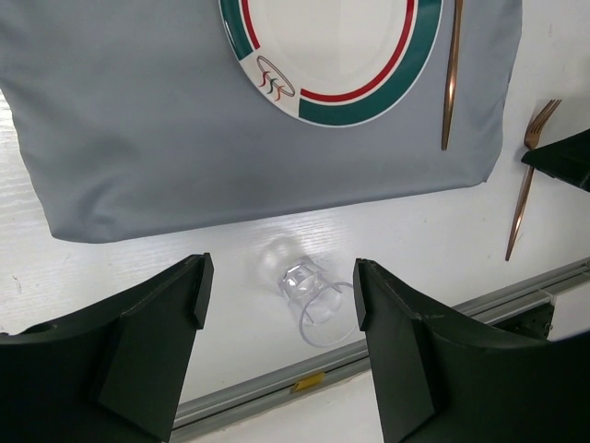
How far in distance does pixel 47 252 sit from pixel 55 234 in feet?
0.099

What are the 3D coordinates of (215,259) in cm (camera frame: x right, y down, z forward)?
(-7.2, 3.2, 32.8)

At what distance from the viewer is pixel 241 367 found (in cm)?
37.8

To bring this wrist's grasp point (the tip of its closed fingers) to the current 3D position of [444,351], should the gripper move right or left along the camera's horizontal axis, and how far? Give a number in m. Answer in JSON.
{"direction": "right", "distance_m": 0.033}

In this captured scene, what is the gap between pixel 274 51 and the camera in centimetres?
28.5

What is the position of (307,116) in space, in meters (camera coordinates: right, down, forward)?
(0.010, -0.090, 0.301)

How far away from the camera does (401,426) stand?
9.2cm

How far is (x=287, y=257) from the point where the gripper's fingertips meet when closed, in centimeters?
21.0

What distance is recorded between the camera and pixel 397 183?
379 mm

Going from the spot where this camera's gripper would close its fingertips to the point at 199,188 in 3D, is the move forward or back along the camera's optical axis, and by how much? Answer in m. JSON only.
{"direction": "forward", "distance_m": 0.149}

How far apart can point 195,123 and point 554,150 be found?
393mm

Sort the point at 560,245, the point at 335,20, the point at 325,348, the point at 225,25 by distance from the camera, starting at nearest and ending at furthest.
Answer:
the point at 225,25
the point at 335,20
the point at 325,348
the point at 560,245

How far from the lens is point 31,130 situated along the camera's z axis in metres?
0.234

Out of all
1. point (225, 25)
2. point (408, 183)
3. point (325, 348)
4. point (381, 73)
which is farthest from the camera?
point (325, 348)

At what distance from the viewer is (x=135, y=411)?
8.7 cm

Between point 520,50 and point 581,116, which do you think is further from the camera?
point 581,116

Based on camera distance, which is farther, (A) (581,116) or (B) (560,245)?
(B) (560,245)

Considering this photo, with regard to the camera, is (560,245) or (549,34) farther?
(560,245)

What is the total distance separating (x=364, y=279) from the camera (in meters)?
0.138

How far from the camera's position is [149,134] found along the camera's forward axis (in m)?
0.272

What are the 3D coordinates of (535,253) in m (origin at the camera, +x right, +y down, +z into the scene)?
(0.357, 0.042, 0.533)

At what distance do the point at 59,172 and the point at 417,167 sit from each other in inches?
12.77

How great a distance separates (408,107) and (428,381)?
0.334 m

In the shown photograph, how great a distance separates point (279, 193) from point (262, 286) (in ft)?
0.314

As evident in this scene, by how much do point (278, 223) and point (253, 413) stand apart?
21.9 centimetres

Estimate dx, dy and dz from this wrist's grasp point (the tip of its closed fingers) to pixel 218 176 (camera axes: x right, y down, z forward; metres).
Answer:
(-0.057, -0.057, 0.153)

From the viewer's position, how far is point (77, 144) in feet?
0.819
